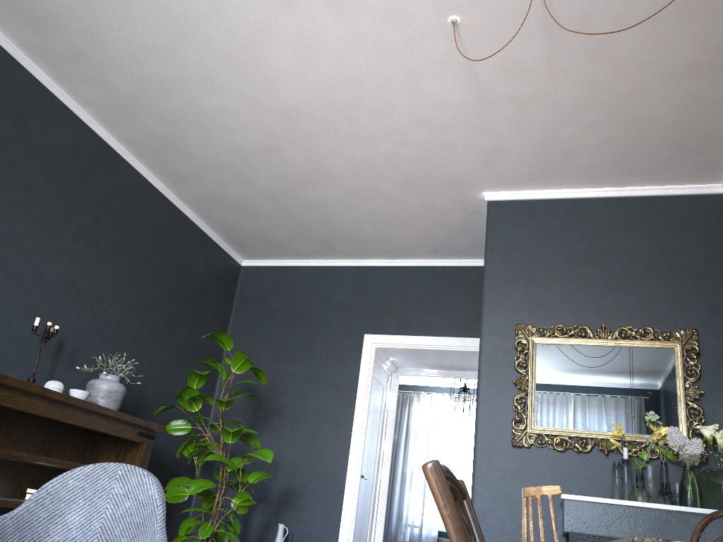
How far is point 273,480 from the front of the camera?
17.2ft

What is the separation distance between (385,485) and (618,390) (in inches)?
113

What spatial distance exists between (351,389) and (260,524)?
4.33 ft

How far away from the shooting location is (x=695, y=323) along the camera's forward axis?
147 inches

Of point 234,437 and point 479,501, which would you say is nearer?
point 479,501

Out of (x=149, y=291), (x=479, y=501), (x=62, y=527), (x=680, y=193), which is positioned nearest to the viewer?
(x=62, y=527)

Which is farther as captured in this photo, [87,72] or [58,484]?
[87,72]

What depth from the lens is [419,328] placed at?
213 inches

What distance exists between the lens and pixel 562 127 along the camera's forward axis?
365 cm

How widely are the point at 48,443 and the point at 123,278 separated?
1243 mm

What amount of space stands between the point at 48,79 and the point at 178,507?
3.41 meters

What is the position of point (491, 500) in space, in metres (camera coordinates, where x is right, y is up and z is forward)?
(0.76, -1.29, 3.67)

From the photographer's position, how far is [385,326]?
5512 mm

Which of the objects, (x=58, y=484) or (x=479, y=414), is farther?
(x=479, y=414)

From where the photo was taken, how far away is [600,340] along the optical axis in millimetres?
3813

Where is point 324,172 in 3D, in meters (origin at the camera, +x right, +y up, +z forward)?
(-0.26, 0.77, 4.45)

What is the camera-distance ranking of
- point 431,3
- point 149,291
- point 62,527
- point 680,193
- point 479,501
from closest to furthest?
point 62,527 < point 431,3 < point 479,501 < point 680,193 < point 149,291

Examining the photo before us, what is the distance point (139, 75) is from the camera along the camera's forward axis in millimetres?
3687

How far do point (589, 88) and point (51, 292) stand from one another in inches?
132

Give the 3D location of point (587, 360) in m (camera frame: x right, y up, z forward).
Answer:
(1.37, -0.48, 3.80)

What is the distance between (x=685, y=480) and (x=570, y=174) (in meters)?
1.96

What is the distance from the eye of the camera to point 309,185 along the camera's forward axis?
4.65m

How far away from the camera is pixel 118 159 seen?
14.6ft
